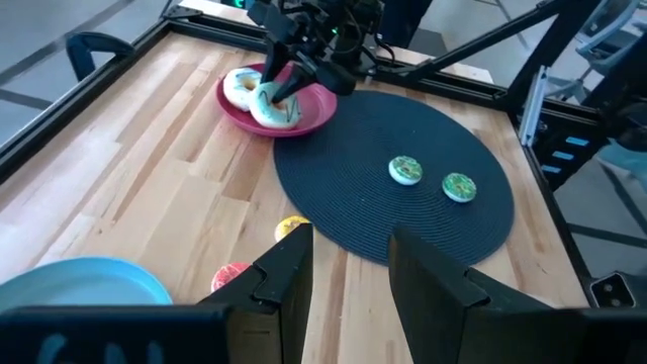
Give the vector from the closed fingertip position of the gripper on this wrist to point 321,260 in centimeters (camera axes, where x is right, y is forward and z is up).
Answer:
(-1.5, 27.4, -6.9)

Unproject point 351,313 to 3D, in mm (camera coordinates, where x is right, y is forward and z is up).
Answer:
(27, 348, -137)

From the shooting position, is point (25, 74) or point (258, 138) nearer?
point (258, 138)

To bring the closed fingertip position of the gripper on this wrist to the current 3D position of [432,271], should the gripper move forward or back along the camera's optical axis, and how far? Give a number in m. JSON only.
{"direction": "back", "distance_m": 0.037}

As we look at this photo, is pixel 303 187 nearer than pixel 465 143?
Yes

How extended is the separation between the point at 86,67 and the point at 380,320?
1.994ft

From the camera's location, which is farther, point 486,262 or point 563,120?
point 563,120

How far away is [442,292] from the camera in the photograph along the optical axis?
6.8cm

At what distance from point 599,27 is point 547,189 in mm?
2767

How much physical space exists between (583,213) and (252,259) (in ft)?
7.242

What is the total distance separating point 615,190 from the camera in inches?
82.77

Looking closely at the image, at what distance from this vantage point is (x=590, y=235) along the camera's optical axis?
1.793 metres

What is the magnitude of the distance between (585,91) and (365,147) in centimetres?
281.3

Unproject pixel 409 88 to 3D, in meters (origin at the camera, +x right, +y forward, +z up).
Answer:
(0.178, 0.694, 0.205)

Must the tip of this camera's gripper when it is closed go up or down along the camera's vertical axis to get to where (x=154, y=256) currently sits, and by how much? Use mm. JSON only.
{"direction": "down", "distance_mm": 57}

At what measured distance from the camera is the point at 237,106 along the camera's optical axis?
0.517 metres

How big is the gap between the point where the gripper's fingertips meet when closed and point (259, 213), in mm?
315

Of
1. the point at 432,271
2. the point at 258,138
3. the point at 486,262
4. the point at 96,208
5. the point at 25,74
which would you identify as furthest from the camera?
the point at 25,74

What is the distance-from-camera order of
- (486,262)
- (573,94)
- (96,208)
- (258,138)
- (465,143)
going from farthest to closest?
(573,94)
(465,143)
(258,138)
(486,262)
(96,208)

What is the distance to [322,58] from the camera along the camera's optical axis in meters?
0.452

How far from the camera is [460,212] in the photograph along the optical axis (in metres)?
0.471

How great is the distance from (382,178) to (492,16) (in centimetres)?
407.3

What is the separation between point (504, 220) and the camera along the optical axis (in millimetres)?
478

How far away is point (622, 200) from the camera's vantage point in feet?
6.713

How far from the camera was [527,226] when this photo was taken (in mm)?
484

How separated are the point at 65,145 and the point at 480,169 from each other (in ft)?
2.013

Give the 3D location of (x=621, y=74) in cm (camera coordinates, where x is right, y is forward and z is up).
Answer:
(191.5, 210.2, 71.9)
